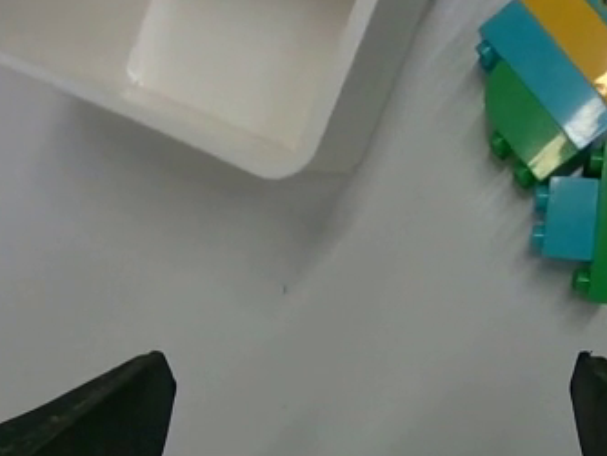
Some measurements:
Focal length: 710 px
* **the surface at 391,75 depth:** 30.8 centimeters
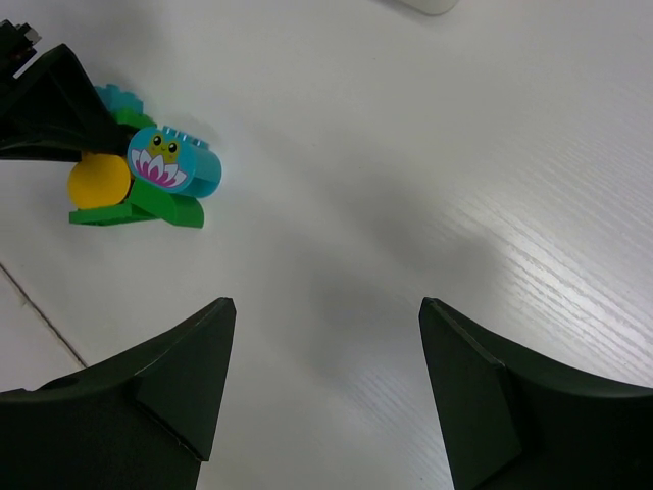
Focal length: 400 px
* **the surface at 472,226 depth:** 24.4 centimeters
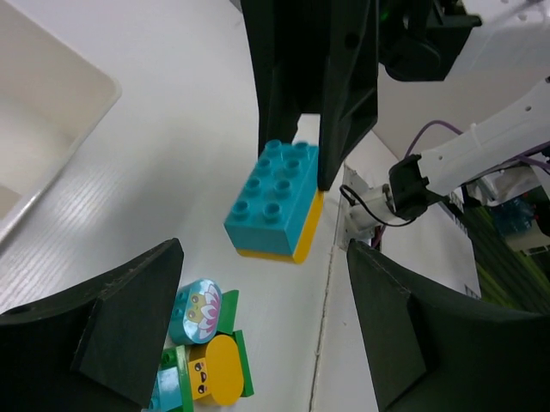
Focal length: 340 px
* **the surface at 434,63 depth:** 28.5 centimeters
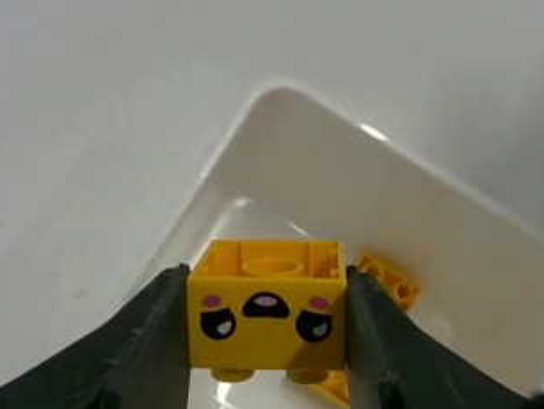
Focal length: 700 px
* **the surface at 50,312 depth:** 29.9 centimeters
